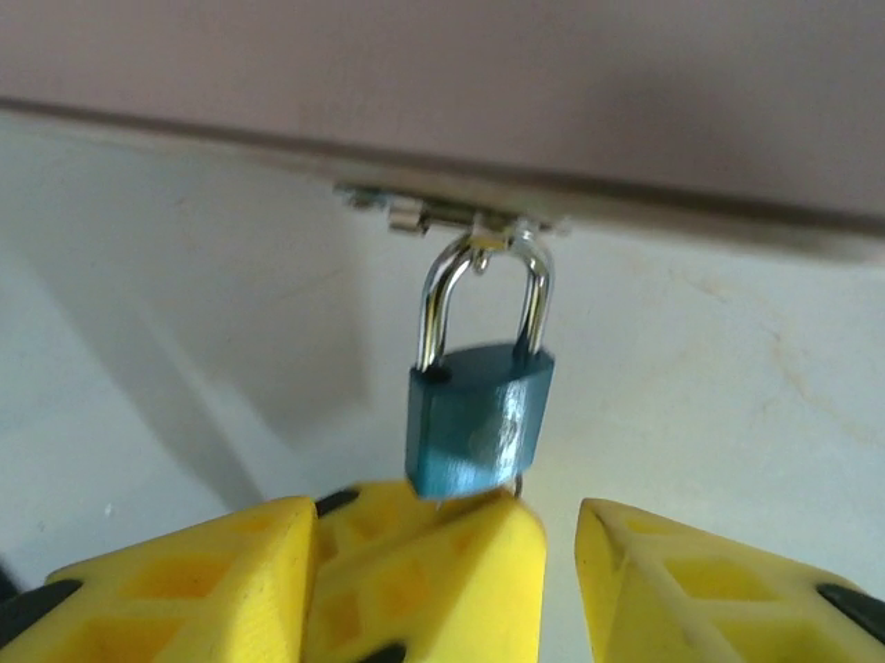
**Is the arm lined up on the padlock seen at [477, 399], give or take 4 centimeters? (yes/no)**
yes

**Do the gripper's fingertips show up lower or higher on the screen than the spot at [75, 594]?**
higher

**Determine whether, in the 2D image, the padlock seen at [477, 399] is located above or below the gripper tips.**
above

